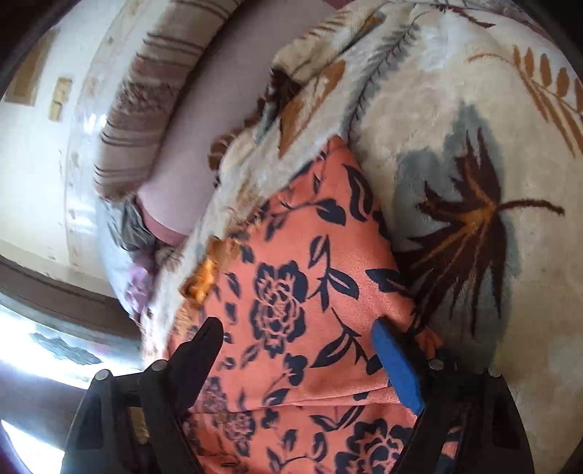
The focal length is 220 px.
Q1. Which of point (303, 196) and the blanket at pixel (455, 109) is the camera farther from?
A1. point (303, 196)

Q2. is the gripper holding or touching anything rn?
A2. The fingers are apart and right at the floral cloth, but no firm grip on it is visible.

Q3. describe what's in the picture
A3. A fisheye view of a reddish floral cloth lying on a beige, leaf-patterned fabric surface, with cushion-like items behind it and two dark gripper fingers at the bottom.

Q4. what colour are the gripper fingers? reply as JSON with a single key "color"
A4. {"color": "black"}

